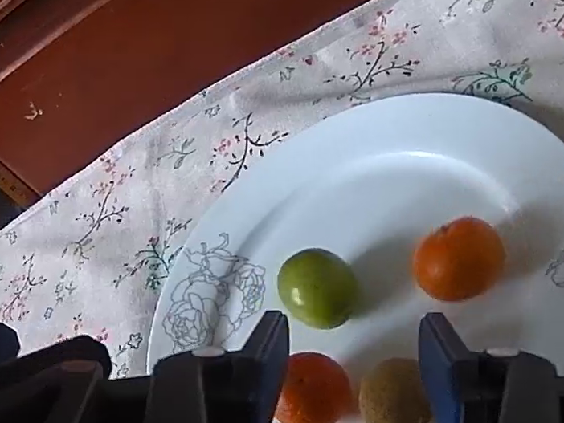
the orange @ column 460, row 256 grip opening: 1.3 inches
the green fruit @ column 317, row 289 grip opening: 1.3 inches
